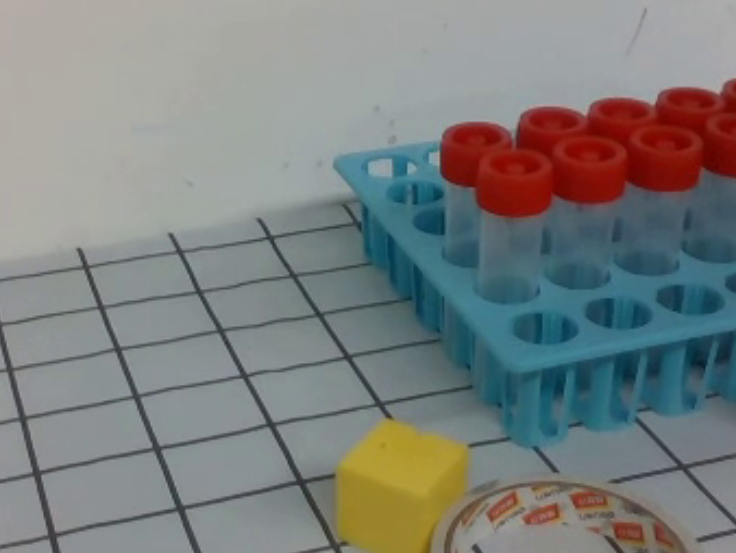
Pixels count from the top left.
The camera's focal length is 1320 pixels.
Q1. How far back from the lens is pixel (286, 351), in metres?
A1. Pixel (286, 351) sits about 0.592 m away.

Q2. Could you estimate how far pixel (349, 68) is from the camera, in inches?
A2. Somewhere near 26.8 in.

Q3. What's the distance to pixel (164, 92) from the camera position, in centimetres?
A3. Roughly 65.1 cm.

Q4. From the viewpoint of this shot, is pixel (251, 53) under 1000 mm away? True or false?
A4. True.

